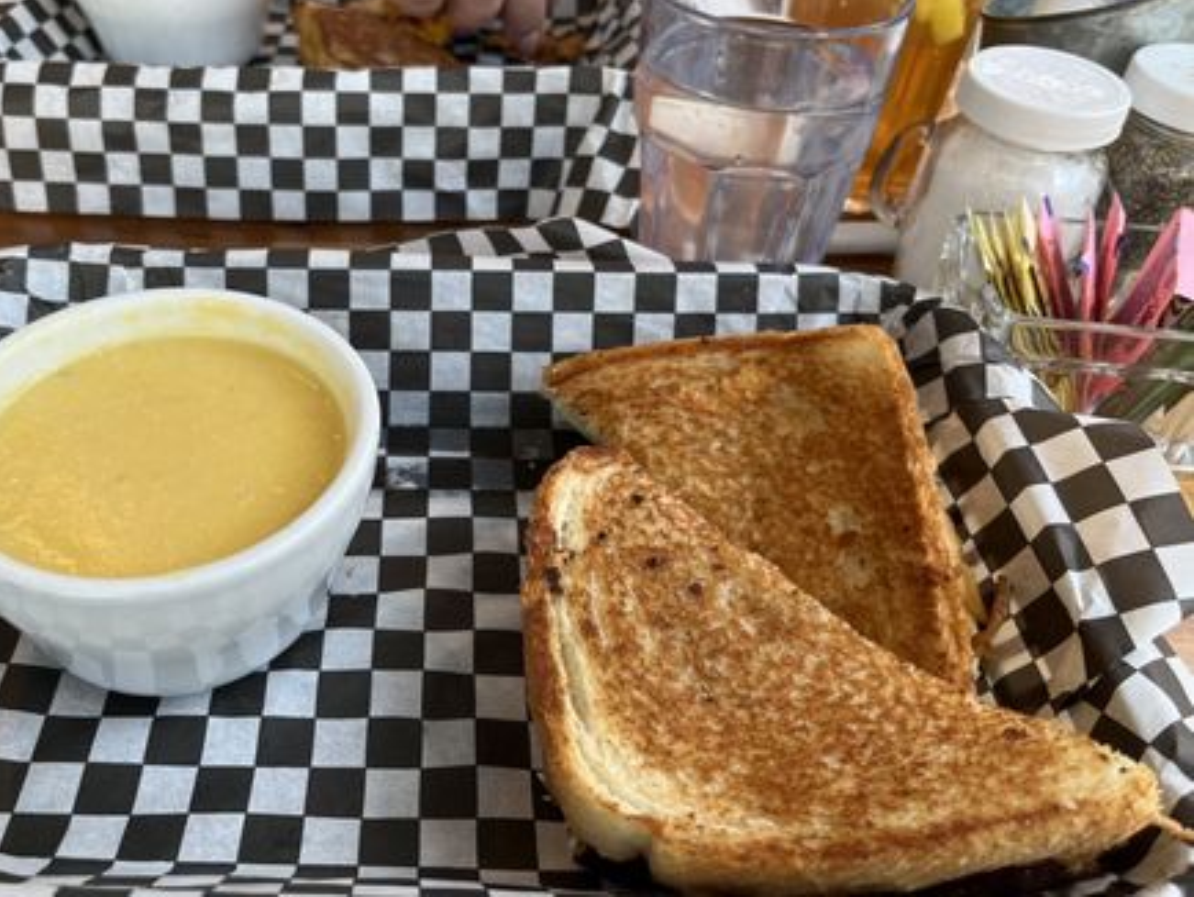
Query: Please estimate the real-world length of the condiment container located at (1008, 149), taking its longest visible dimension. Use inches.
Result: 3.0
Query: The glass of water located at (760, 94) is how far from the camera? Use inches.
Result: 20.4
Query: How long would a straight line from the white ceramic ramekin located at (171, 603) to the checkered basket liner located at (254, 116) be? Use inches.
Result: 8.4
